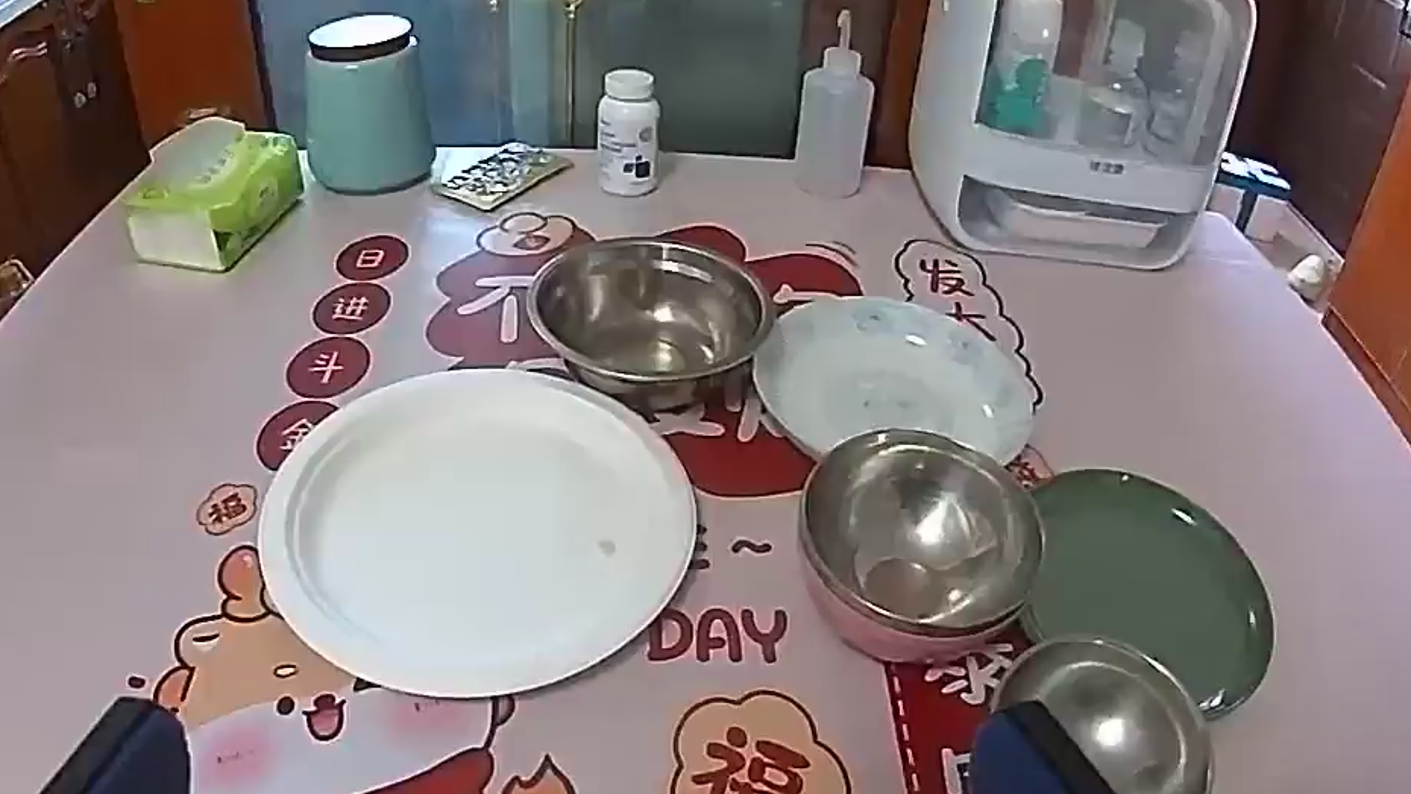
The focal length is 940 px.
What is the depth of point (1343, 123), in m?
2.125
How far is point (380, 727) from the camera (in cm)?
41.2
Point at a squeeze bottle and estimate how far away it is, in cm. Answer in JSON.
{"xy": [835, 116], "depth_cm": 73.0}
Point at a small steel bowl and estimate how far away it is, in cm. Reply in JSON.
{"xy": [1108, 730], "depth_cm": 35.6}
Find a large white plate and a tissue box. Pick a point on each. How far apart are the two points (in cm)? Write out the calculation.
Large white plate: at (478, 533), depth ≈ 49.8 cm
Tissue box: at (213, 199), depth ≈ 67.6 cm
Difference across the image ≈ 33.2 cm
Depth difference = 67.6 - 49.8 = 17.8 cm
Straight-line distance = sqrt(difference across the image^2 + depth difference^2) = sqrt(33.2^2 + 17.8^2) = 37.7 cm
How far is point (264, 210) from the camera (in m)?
0.727
